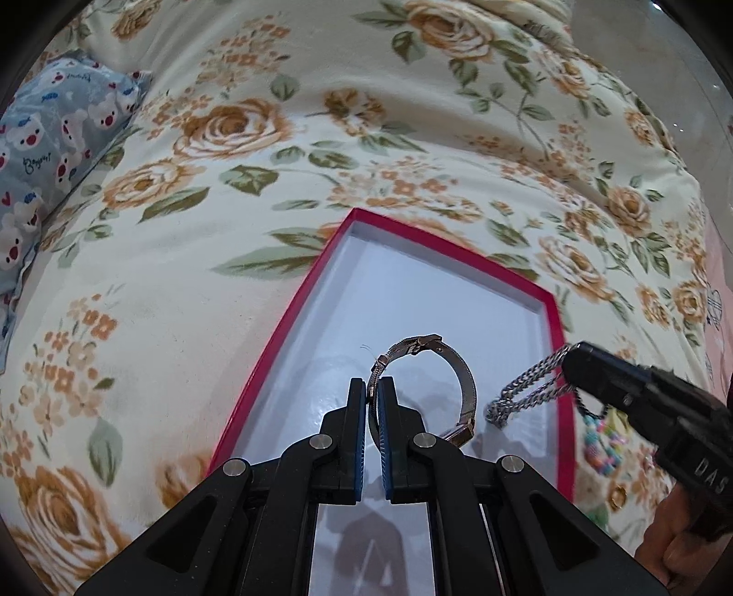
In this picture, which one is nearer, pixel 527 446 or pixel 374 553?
pixel 374 553

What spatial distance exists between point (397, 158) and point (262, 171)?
0.644 feet

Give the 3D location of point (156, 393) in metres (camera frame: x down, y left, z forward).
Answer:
(0.055, 0.148, 0.149)

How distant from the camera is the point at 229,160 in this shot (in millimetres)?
310

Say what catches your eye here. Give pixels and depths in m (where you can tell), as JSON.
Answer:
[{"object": "pastel bead string", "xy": [602, 444]}, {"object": "wristwatch", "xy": [465, 382], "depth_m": 0.135}, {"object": "silver chain", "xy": [527, 396]}, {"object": "blue bear-print pillow", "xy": [50, 151]}]

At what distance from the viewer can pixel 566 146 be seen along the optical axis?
15.86 inches

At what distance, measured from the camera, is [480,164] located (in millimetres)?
411

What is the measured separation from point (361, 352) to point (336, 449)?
4.41 inches

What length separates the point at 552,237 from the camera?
347 millimetres

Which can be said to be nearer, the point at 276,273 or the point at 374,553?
the point at 374,553

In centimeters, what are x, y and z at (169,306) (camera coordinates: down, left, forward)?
(-0.6, 16.2, 18.6)

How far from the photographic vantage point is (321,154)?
0.346 m

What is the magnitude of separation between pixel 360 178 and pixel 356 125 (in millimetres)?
128

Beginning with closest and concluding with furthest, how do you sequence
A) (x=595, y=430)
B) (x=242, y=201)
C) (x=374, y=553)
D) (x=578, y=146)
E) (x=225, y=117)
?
1. (x=374, y=553)
2. (x=595, y=430)
3. (x=242, y=201)
4. (x=225, y=117)
5. (x=578, y=146)

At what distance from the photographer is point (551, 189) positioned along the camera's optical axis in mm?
435

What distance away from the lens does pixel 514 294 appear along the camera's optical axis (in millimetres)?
253

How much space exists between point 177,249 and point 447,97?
0.453 m

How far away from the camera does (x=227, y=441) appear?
11.5 cm
